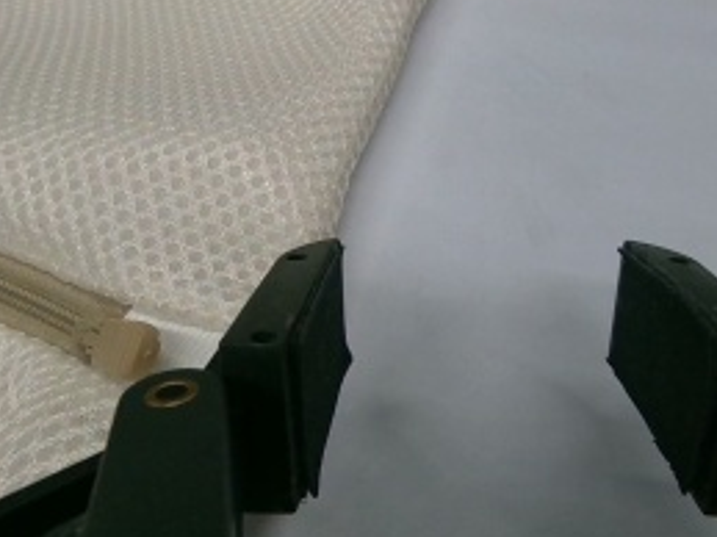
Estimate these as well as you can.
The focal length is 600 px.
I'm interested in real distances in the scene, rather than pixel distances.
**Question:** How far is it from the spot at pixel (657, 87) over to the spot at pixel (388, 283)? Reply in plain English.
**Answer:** The real-world distance between the spot at pixel (657, 87) and the spot at pixel (388, 283) is approximately 9.5 cm.

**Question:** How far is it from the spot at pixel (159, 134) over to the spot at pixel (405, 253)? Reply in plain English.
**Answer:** The real-world distance between the spot at pixel (159, 134) and the spot at pixel (405, 253) is approximately 6.2 cm.

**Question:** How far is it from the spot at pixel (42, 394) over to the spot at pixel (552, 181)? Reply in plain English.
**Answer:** The real-world distance between the spot at pixel (42, 394) and the spot at pixel (552, 181) is approximately 11.2 cm.

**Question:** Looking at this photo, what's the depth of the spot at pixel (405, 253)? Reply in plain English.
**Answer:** The camera is separated from the spot at pixel (405, 253) by 13.4 cm.

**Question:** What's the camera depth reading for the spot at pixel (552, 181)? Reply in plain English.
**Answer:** From the viewpoint of this photo, the spot at pixel (552, 181) is 14.1 cm away.

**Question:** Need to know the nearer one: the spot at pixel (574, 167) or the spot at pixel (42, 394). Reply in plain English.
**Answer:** Depth-wise, of the spot at pixel (574, 167) and the spot at pixel (42, 394), the nearer is the spot at pixel (42, 394).

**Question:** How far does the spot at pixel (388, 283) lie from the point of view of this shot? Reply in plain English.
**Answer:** In camera coordinates, the spot at pixel (388, 283) has a depth of 13.0 cm.

